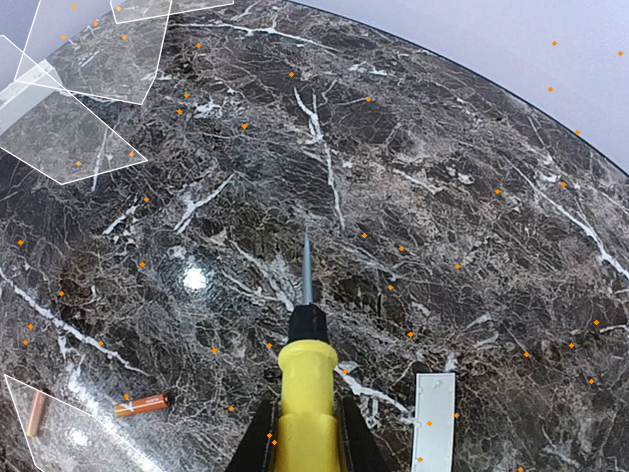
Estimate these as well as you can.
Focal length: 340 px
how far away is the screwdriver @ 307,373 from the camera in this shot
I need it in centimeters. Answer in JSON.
{"estimate_cm": 9.2}
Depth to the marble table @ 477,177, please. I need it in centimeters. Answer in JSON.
{"estimate_cm": 29.3}
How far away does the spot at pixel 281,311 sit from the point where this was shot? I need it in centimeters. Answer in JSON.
{"estimate_cm": 24.0}
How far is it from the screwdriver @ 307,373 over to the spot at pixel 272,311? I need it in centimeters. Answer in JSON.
{"estimate_cm": 15.1}
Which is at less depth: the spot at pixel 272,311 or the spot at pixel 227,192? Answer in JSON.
{"estimate": "spot at pixel 272,311"}
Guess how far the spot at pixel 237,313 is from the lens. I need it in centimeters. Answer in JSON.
{"estimate_cm": 23.9}
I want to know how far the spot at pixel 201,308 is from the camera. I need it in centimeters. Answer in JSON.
{"estimate_cm": 24.0}
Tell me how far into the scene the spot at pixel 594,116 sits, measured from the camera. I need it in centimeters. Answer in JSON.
{"estimate_cm": 31.5}
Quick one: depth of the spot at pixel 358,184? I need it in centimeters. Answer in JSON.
{"estimate_cm": 28.7}
